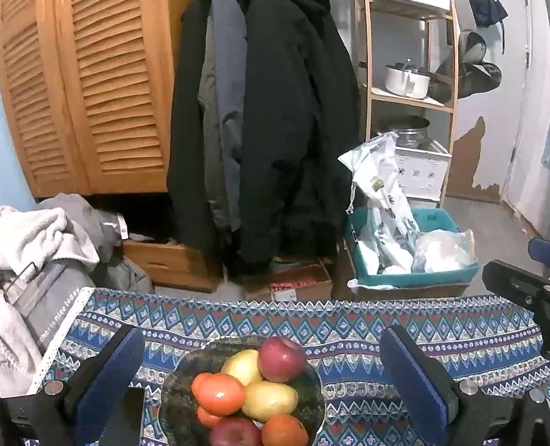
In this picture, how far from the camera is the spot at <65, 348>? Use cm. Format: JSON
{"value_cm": 39.9}

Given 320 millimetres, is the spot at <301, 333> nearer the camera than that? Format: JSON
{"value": false}

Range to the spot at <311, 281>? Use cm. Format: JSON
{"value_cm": 88.8}

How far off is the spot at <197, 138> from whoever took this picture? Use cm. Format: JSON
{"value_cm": 62.4}

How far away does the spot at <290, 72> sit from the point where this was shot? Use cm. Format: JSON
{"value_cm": 55.1}

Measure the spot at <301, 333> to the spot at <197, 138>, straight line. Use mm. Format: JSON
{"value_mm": 476}

